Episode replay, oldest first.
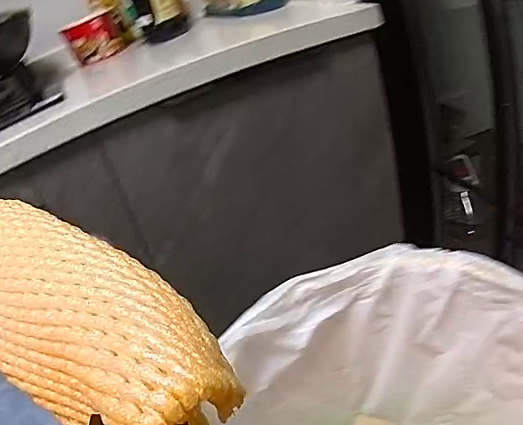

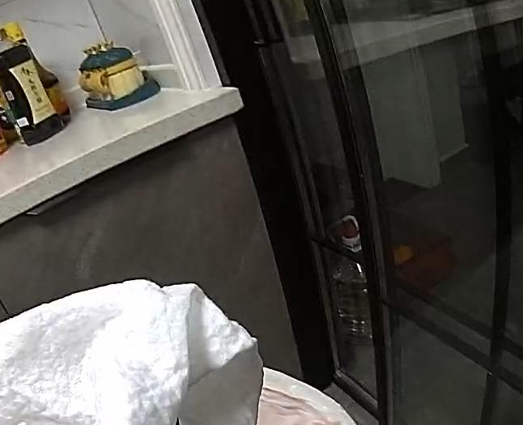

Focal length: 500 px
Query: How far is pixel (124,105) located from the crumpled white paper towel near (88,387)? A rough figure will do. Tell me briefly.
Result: Around 999 millimetres.
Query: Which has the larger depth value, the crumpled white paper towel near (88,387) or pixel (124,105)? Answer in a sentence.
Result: The more distant is pixel (124,105).
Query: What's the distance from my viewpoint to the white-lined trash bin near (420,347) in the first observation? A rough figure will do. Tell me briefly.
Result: Close to 374 millimetres.
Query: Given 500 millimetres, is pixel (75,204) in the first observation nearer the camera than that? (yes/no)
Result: no
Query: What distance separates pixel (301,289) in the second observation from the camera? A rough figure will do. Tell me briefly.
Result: About 1111 millimetres from the camera.
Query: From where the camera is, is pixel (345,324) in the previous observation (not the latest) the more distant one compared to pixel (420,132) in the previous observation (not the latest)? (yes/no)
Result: no
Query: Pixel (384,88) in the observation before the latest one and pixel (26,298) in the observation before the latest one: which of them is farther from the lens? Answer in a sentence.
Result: Pixel (384,88) in the observation before the latest one sits farther back.
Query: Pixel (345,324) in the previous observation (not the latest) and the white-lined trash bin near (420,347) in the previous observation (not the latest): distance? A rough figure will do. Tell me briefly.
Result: ~70 millimetres
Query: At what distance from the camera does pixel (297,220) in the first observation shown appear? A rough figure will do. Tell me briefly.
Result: Roughly 940 millimetres from the viewpoint.
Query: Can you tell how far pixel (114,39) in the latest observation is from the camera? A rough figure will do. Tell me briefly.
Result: Approximately 1227 millimetres.
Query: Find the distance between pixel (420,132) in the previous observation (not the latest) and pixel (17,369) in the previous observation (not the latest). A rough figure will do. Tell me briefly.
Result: approx 975 millimetres
